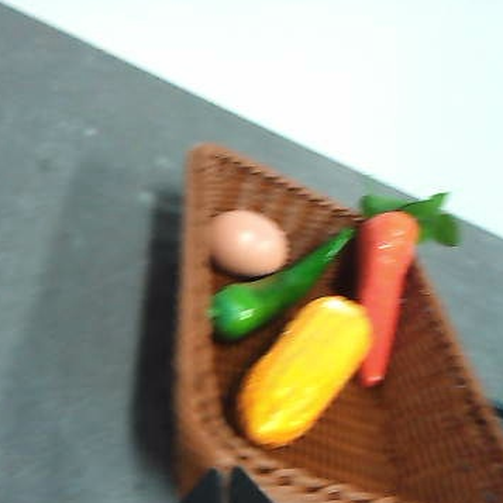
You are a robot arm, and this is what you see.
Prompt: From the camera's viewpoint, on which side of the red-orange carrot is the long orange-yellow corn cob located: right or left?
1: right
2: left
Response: 2

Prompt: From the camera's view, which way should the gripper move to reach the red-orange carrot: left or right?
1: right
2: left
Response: 1

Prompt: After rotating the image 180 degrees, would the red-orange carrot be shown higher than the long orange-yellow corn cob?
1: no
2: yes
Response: 1

